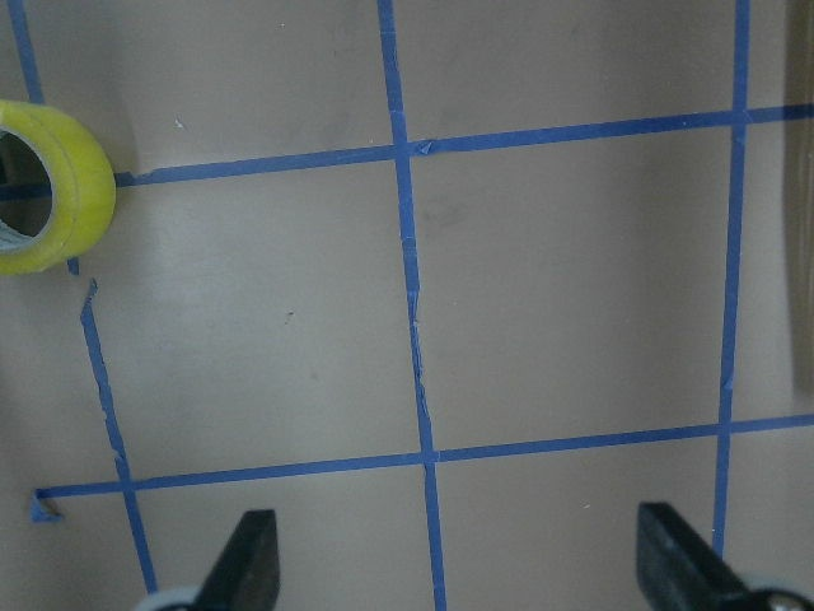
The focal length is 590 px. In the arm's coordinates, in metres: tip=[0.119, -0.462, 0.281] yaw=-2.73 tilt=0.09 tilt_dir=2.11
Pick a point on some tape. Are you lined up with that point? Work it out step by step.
Tape: pixel (74, 162)
Going straight down, the gripper lands at: (421, 306)
Offset right in the picture ≈ -0.220 m
Offset up in the picture ≈ 0.110 m
Picture right, in the arm's axes = (cos(yaw), sin(yaw)) = (cos(-2.73), sin(-2.73)) = (-0.916, -0.400)
Picture up, in the arm's axes = (-sin(yaw), cos(yaw)) = (0.400, -0.916)
Move = offset right · picture right + offset up · picture up = -0.220 · (-0.916, -0.400) + 0.110 · (0.400, -0.916) = (0.246, -0.013) m
Target = tip + move = (0.119, -0.462) + (0.246, -0.013) = (0.365, -0.475) m
Length of the move = √(0.246² + (-0.013)²) = 0.246 m
Lined up (within 0.02 m)? 0.246 ≥ 0.02, so no
